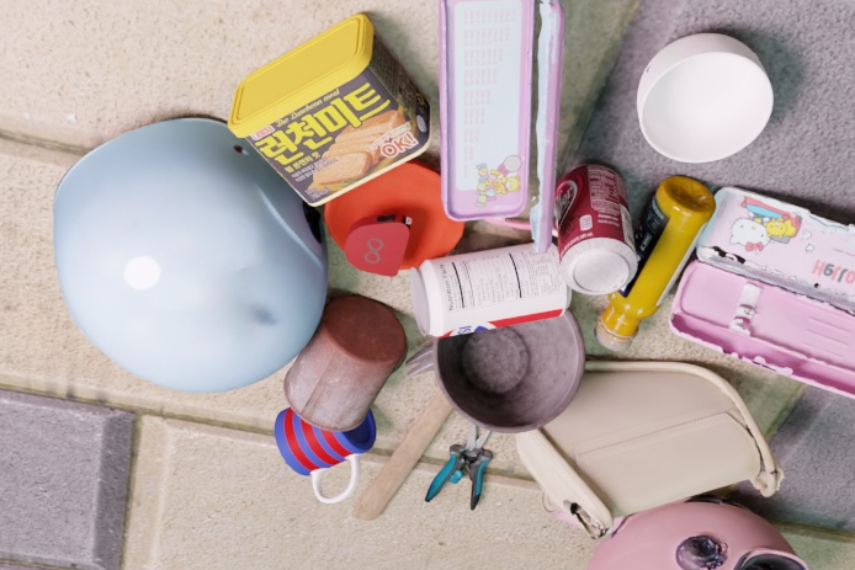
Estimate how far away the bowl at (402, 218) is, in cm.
99.1
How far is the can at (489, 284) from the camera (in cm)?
100.7
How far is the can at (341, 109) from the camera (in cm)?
90.5
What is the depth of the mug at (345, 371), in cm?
110.0
